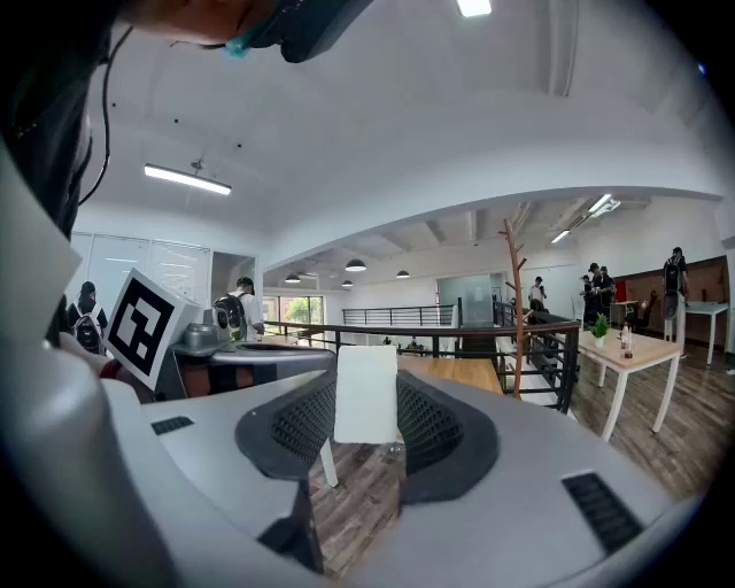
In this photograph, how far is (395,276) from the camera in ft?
23.724

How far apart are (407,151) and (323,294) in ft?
21.721

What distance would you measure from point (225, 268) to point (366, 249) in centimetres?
455.9

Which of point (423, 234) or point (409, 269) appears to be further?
point (409, 269)

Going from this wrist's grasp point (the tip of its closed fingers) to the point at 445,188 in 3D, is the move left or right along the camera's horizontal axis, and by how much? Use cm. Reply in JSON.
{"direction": "right", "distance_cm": 75.3}

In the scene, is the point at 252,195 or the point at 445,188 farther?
the point at 252,195

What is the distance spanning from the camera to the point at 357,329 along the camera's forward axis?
2.075 m

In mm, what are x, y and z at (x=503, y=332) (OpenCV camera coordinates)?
(1136, 376, 1224)

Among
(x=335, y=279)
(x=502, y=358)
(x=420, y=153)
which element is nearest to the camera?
(x=420, y=153)

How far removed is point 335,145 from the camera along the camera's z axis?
2.137 meters

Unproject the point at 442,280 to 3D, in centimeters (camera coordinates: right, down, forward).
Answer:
(305.3, -30.0, 684.1)

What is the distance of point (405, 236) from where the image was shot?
5503 millimetres

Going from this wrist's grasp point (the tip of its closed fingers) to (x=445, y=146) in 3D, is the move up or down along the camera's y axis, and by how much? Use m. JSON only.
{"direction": "up", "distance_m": 1.601}

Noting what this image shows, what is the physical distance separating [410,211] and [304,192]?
213.3cm

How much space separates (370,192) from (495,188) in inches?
54.42

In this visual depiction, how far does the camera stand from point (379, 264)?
24.661 ft

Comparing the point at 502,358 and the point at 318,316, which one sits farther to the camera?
the point at 318,316

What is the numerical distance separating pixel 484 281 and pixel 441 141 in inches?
244.18

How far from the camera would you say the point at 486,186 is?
126.3 cm

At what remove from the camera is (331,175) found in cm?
241.6

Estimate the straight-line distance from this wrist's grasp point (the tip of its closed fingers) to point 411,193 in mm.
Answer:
1950

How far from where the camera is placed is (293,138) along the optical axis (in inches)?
75.67

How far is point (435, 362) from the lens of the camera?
1331 millimetres

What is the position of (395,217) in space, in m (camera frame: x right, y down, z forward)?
(0.284, -0.752, 1.761)

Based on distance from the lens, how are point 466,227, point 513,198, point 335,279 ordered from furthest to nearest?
point 335,279, point 466,227, point 513,198

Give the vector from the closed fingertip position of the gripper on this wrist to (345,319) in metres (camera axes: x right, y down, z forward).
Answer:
(-1.173, 1.521, 8.315)

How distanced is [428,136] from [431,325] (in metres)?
6.077
